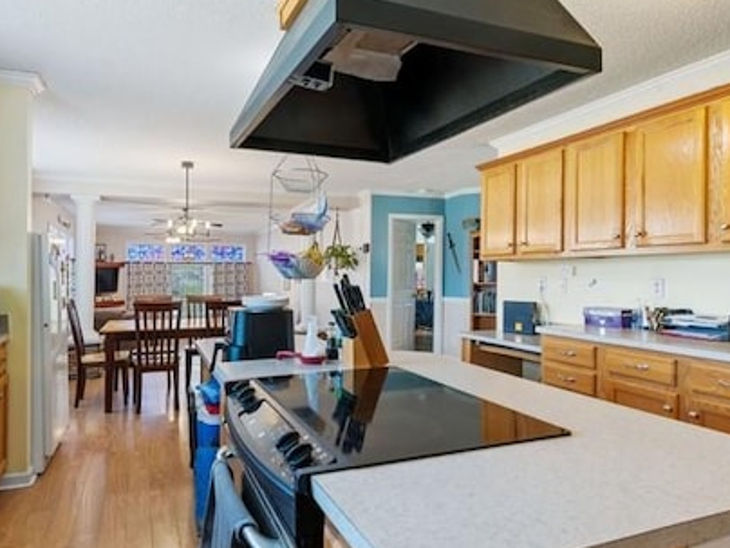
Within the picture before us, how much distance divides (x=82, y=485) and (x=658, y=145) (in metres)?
3.67

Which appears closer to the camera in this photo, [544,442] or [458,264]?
[544,442]

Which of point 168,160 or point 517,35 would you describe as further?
point 168,160

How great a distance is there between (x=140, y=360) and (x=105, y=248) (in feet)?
25.9

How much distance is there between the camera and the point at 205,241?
1201 cm

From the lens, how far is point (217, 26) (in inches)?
96.0

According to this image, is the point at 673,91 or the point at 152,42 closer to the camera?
the point at 152,42

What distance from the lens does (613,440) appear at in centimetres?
112

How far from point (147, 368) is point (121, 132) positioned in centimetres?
203

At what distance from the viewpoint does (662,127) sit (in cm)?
293

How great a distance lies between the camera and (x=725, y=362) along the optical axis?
2.31 meters

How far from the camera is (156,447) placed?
3.53m

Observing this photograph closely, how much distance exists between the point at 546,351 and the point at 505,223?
112 centimetres

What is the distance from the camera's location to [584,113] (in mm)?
3689

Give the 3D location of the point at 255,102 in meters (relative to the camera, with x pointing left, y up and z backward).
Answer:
(0.30, 0.46, -1.45)

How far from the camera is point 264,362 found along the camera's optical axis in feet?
6.36

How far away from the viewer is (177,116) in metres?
3.66

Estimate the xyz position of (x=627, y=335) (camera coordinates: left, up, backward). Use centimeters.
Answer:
(-141, -34, -294)

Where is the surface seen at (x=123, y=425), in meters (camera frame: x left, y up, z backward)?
(1.93, -1.22, -4.04)

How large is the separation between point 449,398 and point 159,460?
2571 mm

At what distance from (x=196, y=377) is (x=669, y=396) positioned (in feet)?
13.8

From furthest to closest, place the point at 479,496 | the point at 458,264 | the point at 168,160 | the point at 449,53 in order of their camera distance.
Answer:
the point at 458,264 > the point at 168,160 > the point at 449,53 > the point at 479,496

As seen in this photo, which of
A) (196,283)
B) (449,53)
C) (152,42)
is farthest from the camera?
(196,283)
